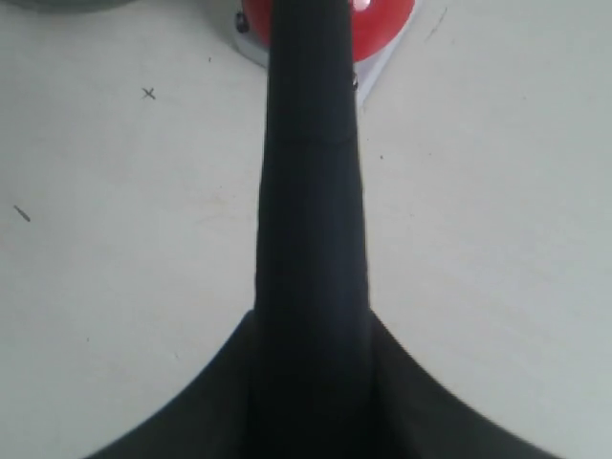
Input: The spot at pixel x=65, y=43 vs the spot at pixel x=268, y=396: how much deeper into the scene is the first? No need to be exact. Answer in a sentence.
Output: In this image, the spot at pixel x=65, y=43 is behind the spot at pixel x=268, y=396 by roughly 221 millimeters.
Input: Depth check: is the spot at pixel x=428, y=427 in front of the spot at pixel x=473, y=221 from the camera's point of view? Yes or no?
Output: yes
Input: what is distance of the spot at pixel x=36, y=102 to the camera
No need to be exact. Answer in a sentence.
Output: By my estimate, the spot at pixel x=36, y=102 is 297 millimeters from the camera.
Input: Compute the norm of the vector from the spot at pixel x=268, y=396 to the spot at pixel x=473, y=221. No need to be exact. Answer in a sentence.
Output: The vector from the spot at pixel x=268, y=396 to the spot at pixel x=473, y=221 has a length of 217 millimeters.
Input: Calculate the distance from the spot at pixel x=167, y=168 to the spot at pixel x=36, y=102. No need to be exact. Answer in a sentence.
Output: From the spot at pixel x=167, y=168 to the spot at pixel x=36, y=102 it is 95 millimeters.
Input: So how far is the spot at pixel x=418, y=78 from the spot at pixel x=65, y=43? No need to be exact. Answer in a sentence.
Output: The spot at pixel x=418, y=78 and the spot at pixel x=65, y=43 are 219 millimeters apart.
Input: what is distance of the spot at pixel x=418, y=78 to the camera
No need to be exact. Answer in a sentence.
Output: The image puts the spot at pixel x=418, y=78 at a depth of 277 millimeters.
